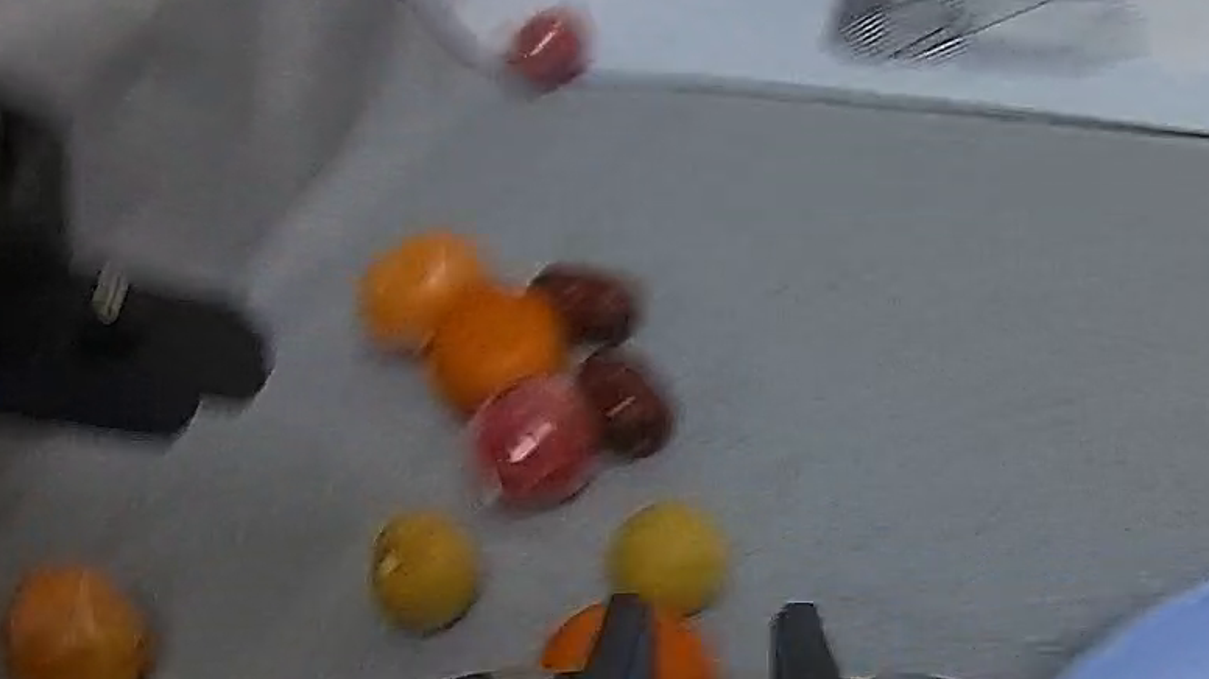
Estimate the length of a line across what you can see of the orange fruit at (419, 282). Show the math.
Physical size: about 4.0 cm
Edges: (369, 332), (465, 238)
Apparent size = sqrt((465 - 369)^2 + (332 - 238)^2) = 134 px
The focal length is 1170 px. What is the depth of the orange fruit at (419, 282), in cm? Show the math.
Depth = focal length * physical size / apparent size = 1170 * 4.0 / 134 = 34.9 cm
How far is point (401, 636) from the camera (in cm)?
27.2
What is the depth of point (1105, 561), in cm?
26.1
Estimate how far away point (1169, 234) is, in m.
0.343
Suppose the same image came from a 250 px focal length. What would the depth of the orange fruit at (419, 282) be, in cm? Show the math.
Depth = focal length * physical size / apparent size = 250 * 4.0 / 134 = 7.5 cm
